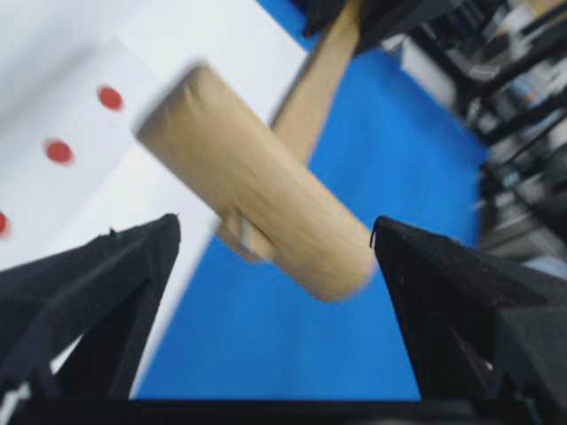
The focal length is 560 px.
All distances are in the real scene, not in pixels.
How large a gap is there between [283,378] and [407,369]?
0.485ft

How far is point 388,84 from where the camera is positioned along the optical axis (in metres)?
0.708

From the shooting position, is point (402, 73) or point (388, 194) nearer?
point (388, 194)

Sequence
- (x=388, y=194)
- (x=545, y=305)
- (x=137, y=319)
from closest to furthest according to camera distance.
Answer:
(x=545, y=305), (x=137, y=319), (x=388, y=194)

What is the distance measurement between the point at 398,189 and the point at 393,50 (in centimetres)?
21.5

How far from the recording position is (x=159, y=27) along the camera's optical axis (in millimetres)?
475

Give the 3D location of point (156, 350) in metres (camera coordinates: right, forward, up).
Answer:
(-0.076, 0.358, -0.080)

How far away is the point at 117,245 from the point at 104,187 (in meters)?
0.256

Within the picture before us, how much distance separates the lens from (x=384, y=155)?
25.02 inches

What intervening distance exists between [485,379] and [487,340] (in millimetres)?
32

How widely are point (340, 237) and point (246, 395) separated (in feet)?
0.798

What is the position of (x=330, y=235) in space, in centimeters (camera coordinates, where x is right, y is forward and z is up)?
(1.5, 17.3, -0.4)

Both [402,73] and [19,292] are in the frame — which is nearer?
[19,292]

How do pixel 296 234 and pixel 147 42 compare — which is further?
pixel 147 42

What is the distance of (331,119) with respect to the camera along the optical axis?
0.594m

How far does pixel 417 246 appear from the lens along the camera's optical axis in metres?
0.134

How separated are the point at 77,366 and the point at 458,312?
0.085 m

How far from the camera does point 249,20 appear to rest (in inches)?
22.29

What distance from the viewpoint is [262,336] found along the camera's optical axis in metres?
0.420

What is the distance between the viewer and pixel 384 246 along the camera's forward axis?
0.166 m

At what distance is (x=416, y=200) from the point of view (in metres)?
0.639

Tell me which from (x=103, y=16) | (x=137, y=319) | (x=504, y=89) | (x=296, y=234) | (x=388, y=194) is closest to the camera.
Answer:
(x=137, y=319)

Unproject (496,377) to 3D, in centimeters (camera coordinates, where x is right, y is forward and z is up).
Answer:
(3.6, 9.6, -2.6)
